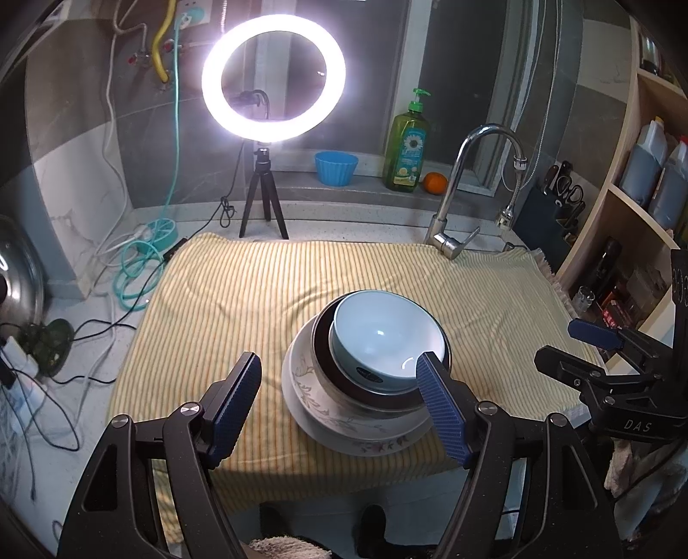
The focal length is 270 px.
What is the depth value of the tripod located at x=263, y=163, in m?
0.464 m.
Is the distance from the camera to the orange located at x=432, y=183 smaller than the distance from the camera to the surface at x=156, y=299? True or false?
false
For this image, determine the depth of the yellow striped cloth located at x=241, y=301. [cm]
Roughly 39.0 cm.
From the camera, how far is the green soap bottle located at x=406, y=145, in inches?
The camera is 22.0 in from the green soap bottle located at x=406, y=145.
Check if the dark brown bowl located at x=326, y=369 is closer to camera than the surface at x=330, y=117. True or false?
true
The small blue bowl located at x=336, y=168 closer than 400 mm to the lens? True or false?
false
